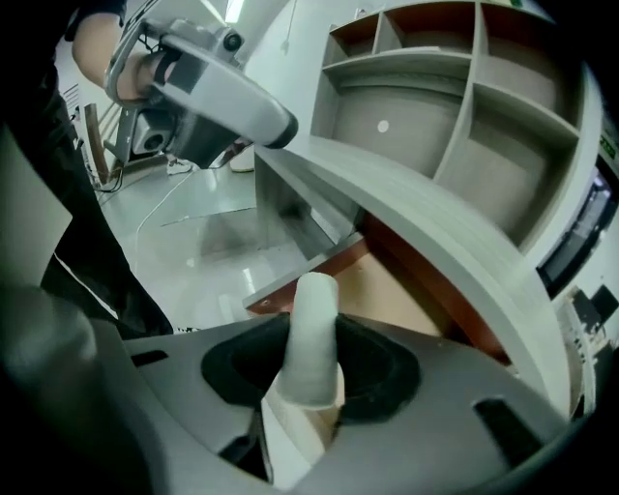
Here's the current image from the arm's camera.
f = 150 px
Which one is deeper in the image, the spot at pixel 210,313 or the spot at pixel 340,248?
The spot at pixel 210,313, by depth.
I'd like the distance from the camera to the spot at pixel 341,139. Measure in mm.
Looks like 607 millimetres.
what is distance between the spot at pixel 210,313 and the spot at pixel 435,262
Measure in mm.
Close to 812 millimetres.
